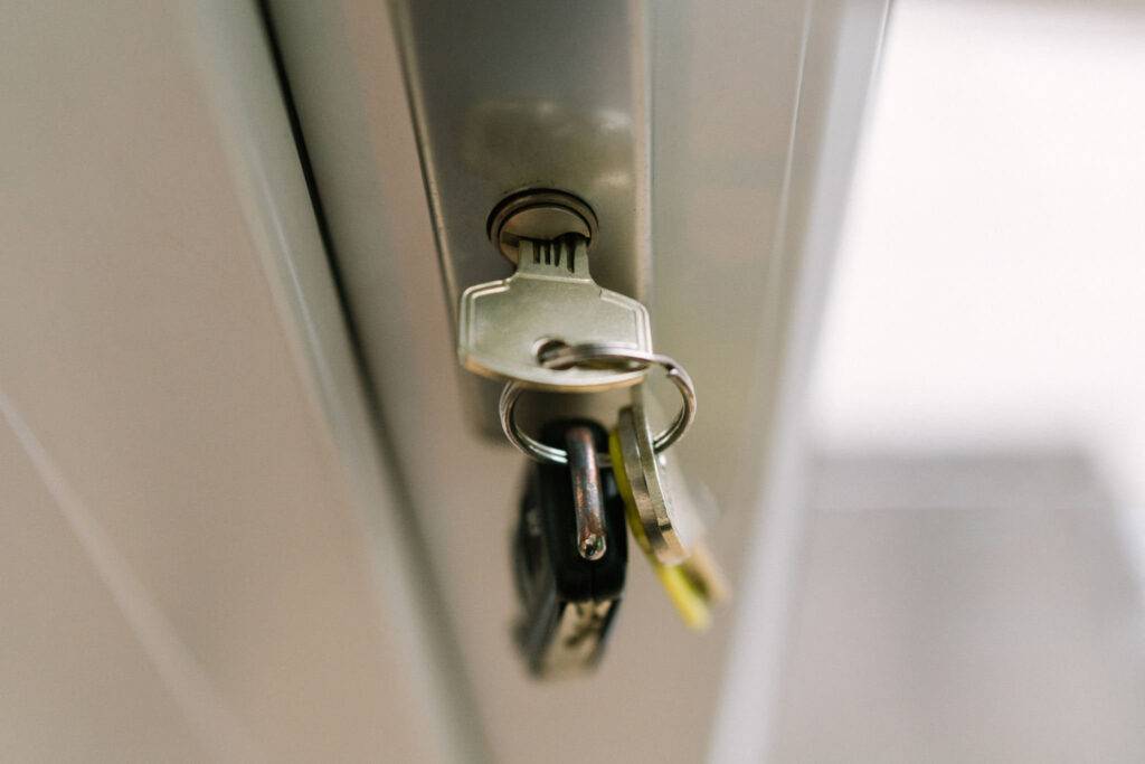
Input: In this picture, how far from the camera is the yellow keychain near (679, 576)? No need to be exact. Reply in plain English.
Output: Somewhere near 5 inches.
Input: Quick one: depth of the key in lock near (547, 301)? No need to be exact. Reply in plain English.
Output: I'd estimate 4 inches.
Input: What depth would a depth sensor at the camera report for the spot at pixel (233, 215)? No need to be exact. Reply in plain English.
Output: Close to 4 inches.
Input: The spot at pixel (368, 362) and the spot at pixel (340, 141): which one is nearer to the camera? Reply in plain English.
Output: The spot at pixel (340, 141) is nearer.
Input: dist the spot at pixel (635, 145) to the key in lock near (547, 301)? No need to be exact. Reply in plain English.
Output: My estimate is 1 inch.
